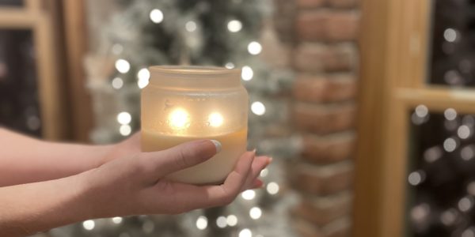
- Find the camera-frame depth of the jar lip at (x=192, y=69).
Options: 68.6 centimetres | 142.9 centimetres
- 68.6 centimetres
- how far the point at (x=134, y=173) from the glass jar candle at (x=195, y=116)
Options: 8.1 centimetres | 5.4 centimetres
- 8.1 centimetres
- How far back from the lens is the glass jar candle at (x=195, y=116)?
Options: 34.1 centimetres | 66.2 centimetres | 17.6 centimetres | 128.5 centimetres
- 66.2 centimetres
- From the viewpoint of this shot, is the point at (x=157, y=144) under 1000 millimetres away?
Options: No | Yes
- Yes
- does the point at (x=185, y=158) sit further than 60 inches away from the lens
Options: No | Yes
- No
